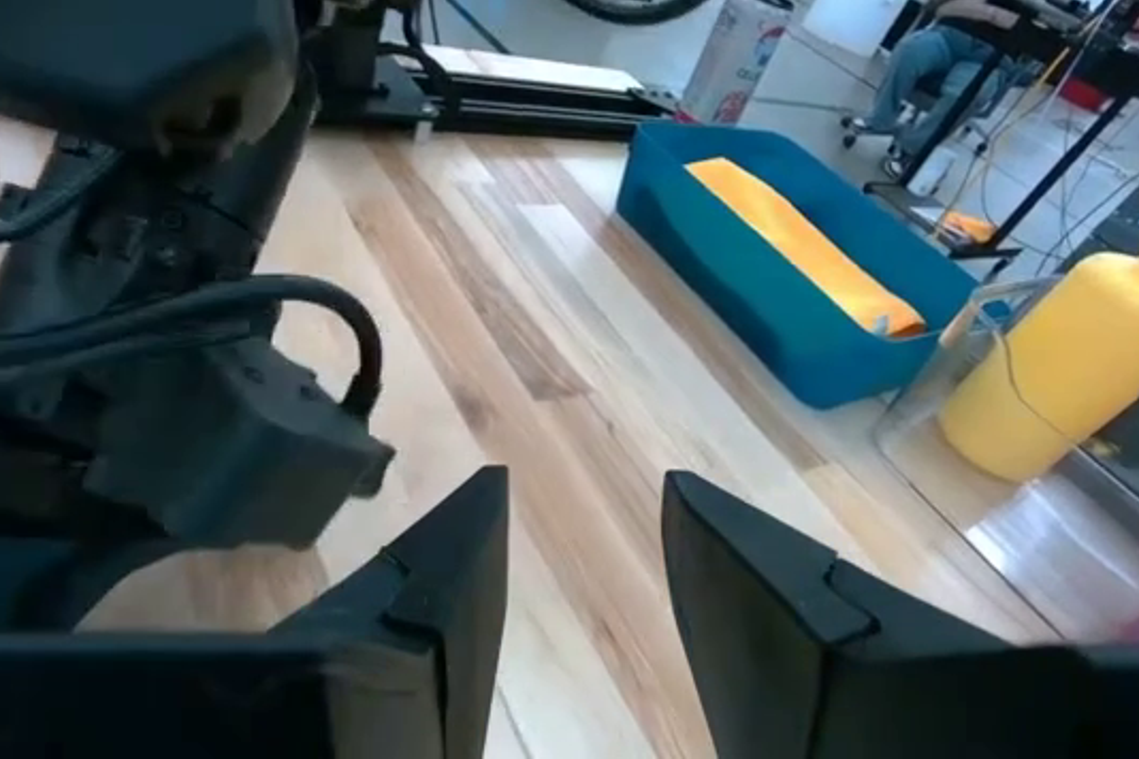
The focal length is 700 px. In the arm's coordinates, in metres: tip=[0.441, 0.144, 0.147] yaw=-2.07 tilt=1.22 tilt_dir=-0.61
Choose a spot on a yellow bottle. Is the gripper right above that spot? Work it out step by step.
Yellow bottle: at (1088, 354)
Spot straight below the gripper: below the picture
Gap right in the picture ~ 0.340 m
Gap up in the picture ~ 0.227 m
Picture right, in the arm's axes = (cos(yaw), sin(yaw)) = (cos(-2.07), sin(-2.07)) = (-0.479, -0.878)
Picture up, in the arm's axes = (-sin(yaw), cos(yaw)) = (0.878, -0.479)
Move = gap right * picture right + gap up * picture up = 0.340 * (-0.479, -0.878) + 0.227 * (0.878, -0.479) = (0.036, -0.407) m
Target = tip + move = (0.441, 0.144) + (0.036, -0.407) = (0.477, -0.263) m
Length of the move = sqrt(0.036**2 + (-0.407)**2) = 0.409 m
Lined up (within 0.02 m)? 0.409 >= 0.02, so no
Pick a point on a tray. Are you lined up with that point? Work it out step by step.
Tray: at (694, 195)
Spot straight below the gripper: below the picture
Gap right in the picture ~ 0.142 m
Gap up in the picture ~ 0.371 m
Picture right, in the arm's axes = (cos(yaw), sin(yaw)) = (cos(-2.07), sin(-2.07)) = (-0.479, -0.878)
Picture up, in the arm's axes = (-sin(yaw), cos(yaw)) = (0.878, -0.479)
Move = gap right * picture right + gap up * picture up = 0.142 * (-0.479, -0.878) + 0.371 * (0.878, -0.479) = (0.258, -0.302) m
Target = tip + move = (0.441, 0.144) + (0.258, -0.302) = (0.699, -0.158) m
Length of the move = sqrt(0.258**2 + (-0.302)**2) = 0.397 m
Lined up (within 0.02 m)? 0.397 >= 0.02, so no
